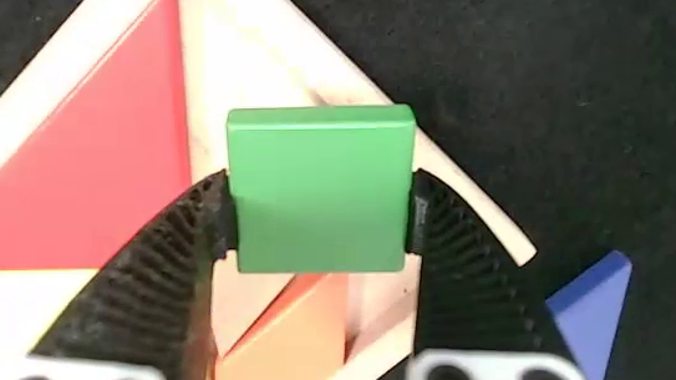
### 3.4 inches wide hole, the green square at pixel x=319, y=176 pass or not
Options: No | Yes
Yes

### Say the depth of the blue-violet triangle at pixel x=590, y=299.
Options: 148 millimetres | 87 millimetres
148 millimetres

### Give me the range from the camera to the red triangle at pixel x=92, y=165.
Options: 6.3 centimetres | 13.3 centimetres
13.3 centimetres

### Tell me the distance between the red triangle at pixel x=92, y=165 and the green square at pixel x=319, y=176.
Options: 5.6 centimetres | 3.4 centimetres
5.6 centimetres

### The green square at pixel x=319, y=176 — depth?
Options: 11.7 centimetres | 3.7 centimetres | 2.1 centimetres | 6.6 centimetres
11.7 centimetres

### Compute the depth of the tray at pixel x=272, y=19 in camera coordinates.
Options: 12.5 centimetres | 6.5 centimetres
12.5 centimetres

